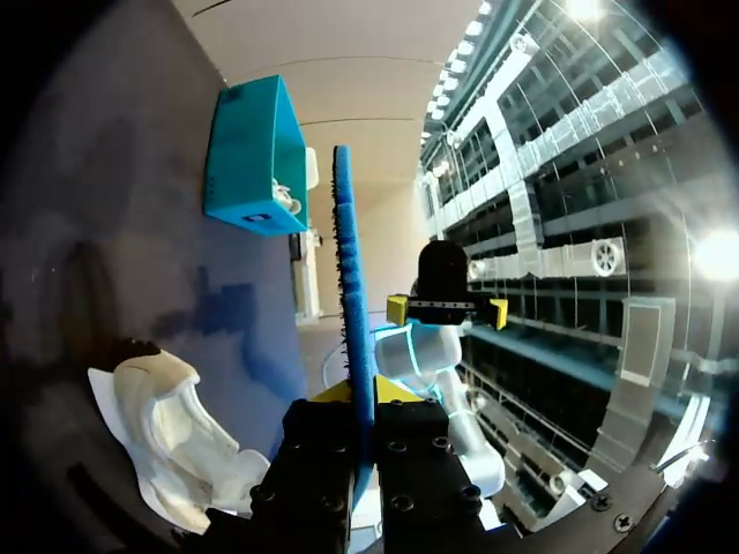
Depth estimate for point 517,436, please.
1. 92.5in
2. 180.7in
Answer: 2.
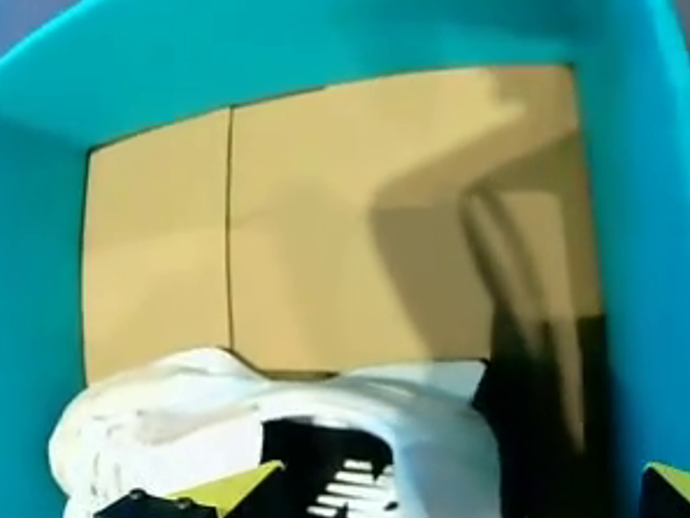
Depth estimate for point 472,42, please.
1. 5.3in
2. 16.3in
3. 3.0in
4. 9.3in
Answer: 4.
